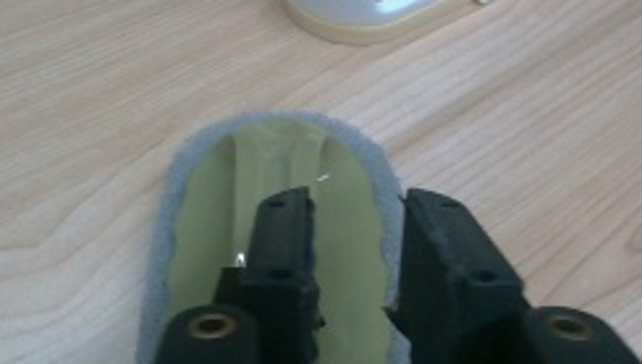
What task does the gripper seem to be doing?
Reaching for a green object
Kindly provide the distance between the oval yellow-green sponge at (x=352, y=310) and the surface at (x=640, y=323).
10.5 cm
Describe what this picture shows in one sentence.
Two black gripper fingers are positioned over a rounded olive-green object with a fuzzy grey edge on a light wood-grain surface, with part of another pale object at the top.
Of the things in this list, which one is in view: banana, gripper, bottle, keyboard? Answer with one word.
Gripper
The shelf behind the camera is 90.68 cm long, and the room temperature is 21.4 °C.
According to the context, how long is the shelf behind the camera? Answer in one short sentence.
The shelf is 90.68 cm long.
